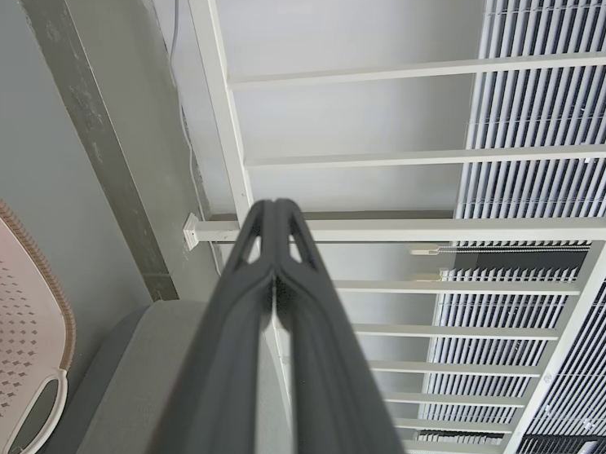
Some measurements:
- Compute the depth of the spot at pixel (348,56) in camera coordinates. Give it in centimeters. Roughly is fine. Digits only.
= 94
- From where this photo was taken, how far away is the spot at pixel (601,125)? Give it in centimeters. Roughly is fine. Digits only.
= 80
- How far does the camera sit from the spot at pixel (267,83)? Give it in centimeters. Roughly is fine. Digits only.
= 75
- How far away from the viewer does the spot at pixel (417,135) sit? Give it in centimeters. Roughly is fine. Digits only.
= 107
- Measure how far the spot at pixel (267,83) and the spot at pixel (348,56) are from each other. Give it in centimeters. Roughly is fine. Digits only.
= 29
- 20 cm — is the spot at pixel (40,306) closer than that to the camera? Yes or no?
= No.
